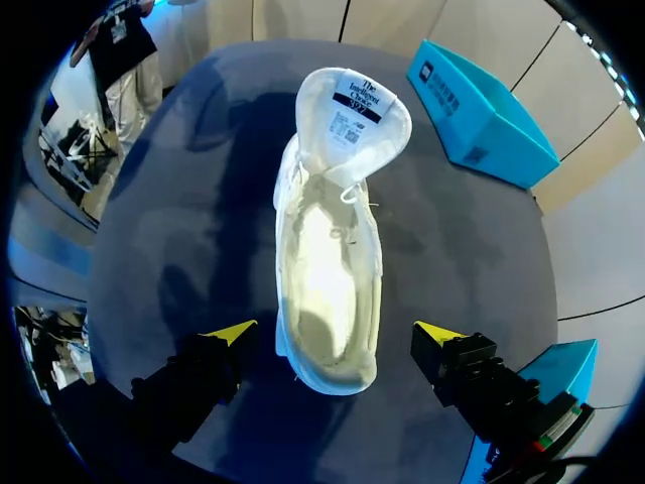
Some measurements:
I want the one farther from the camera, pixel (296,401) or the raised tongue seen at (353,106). Pixel (296,401).
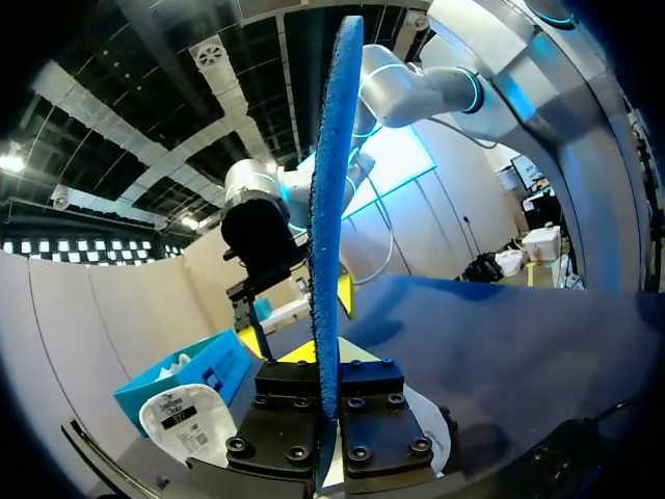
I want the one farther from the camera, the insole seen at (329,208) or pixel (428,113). Pixel (428,113).
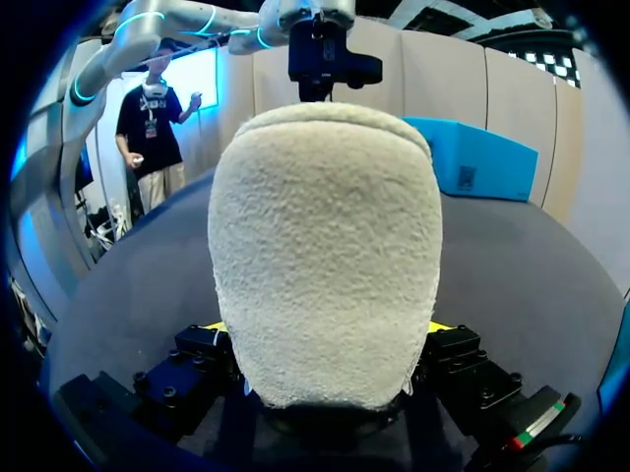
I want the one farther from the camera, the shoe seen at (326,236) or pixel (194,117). Pixel (194,117).
